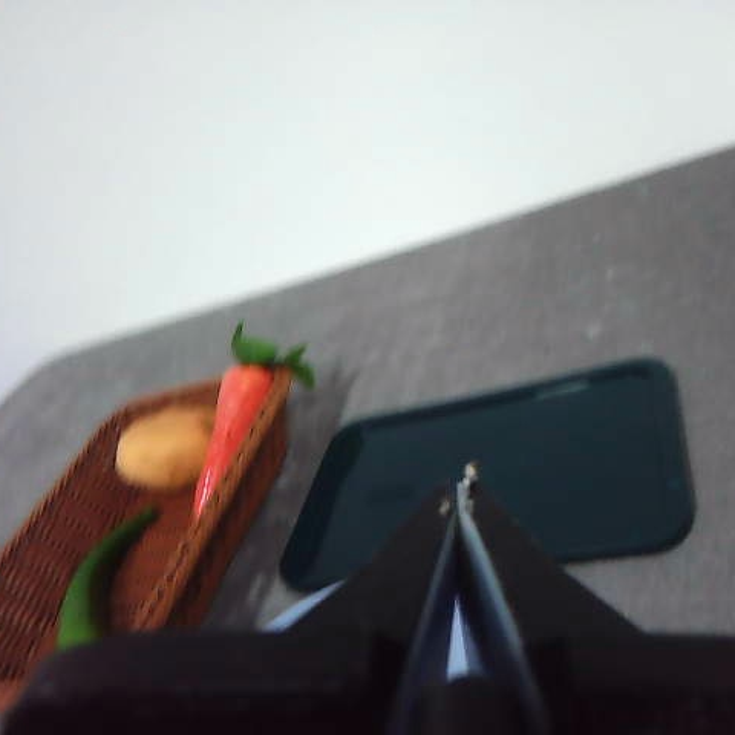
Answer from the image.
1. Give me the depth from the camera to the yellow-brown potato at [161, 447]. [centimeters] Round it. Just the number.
53
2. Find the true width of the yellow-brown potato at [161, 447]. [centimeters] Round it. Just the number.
7
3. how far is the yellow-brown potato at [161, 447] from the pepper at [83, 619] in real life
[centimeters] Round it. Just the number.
13
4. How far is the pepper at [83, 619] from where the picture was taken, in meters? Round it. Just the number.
0.46
